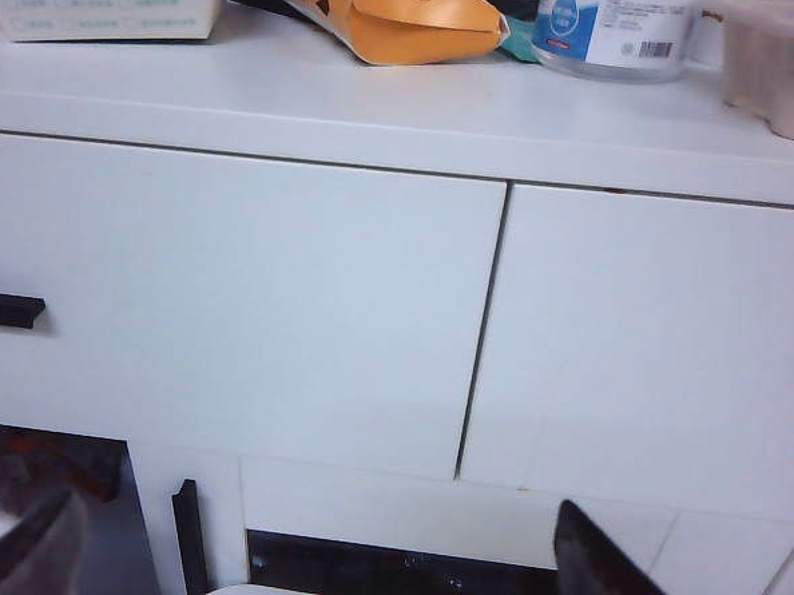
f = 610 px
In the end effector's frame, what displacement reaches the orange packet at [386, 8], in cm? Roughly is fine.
right 1, up 4, forward 26
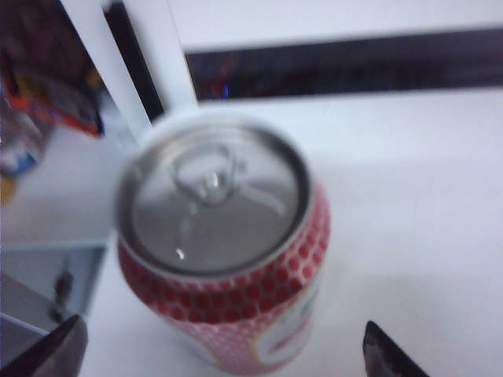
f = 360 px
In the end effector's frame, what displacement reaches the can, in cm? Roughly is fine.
left 0, up 2, forward 1
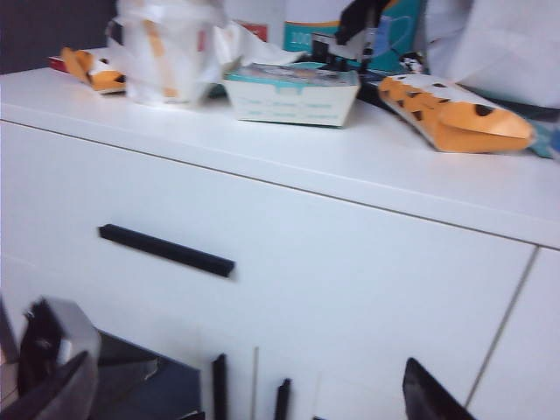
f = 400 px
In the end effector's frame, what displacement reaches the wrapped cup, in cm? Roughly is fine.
left 11, up 1, forward 34
